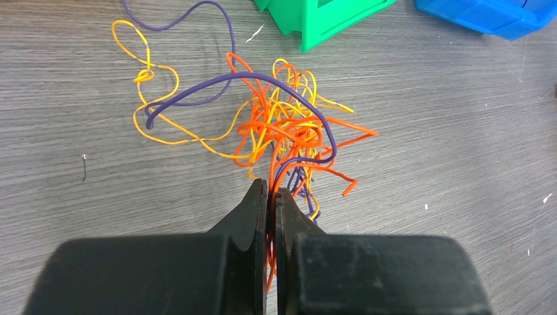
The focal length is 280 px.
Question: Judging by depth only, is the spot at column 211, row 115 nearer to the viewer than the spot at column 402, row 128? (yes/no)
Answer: Yes.

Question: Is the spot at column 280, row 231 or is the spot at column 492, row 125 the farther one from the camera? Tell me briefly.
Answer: The spot at column 492, row 125 is more distant.

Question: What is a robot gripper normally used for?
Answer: Grasping and moving objects

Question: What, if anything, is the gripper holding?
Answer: Tangled colored strands

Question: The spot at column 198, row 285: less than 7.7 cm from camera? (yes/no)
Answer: Yes.

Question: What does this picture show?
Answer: A black gripper holds a tangle of orange, yellow and purple strands over a grey wood-grain surface, with parts of a green object and a blue object at the top.

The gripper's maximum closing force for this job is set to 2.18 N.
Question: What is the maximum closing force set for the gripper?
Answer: The maximum closing force is set to 2.18 N.

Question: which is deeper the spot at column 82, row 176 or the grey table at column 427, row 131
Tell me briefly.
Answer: The grey table at column 427, row 131 is the farther one.

